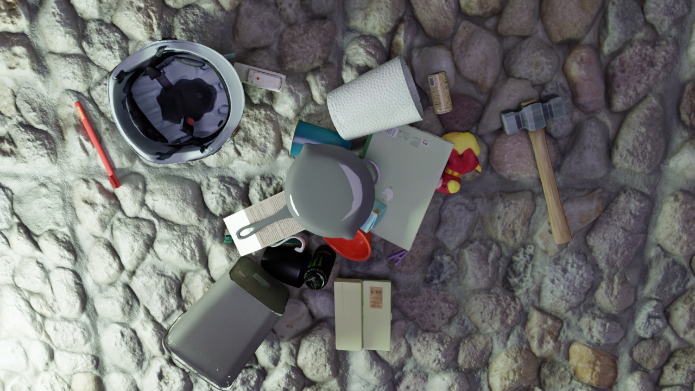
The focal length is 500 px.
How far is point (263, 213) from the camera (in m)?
1.081
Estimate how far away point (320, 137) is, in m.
1.018
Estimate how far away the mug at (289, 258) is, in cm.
114.3
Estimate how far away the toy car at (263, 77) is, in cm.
104.2
